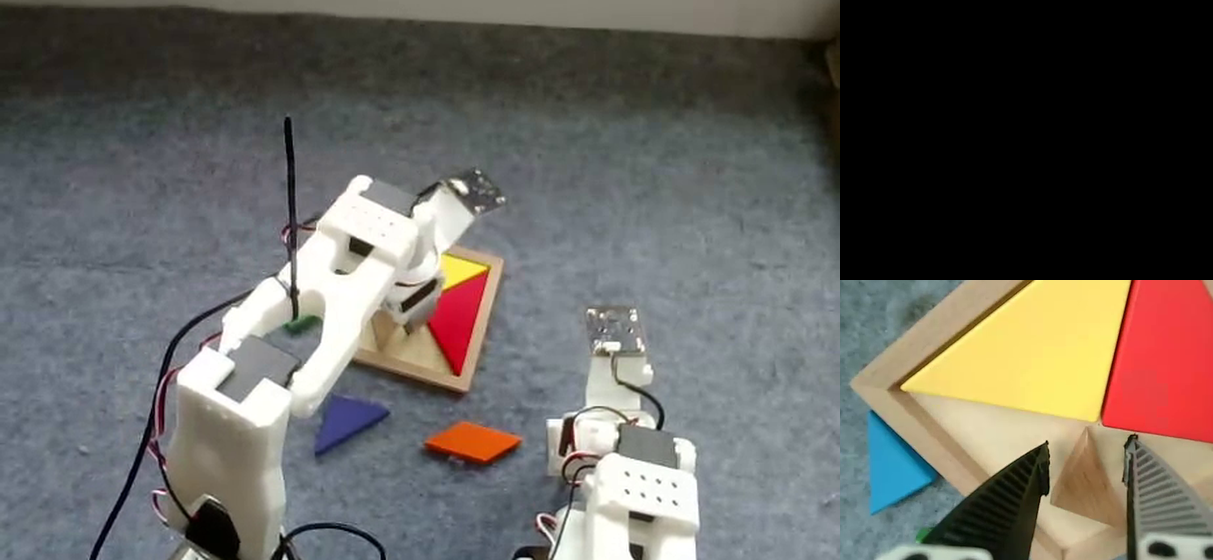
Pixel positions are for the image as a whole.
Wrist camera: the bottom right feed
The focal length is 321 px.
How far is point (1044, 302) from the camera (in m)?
0.096
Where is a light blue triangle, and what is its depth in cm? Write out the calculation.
Location: (895, 463)
Endpoints: (869, 462), (924, 460)
Size in pixels = √((924 - 869)² + (462 - 460)²) = 55 px
Actual size ≈ 2.0 cm
Distance = focal length × actual size / size in pixels = 321 × 2.0 / 55 = 11.7 cm
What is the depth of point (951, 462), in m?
0.121
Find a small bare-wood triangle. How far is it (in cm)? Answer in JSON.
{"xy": [1083, 481], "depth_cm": 11.9}
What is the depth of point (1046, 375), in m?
0.105
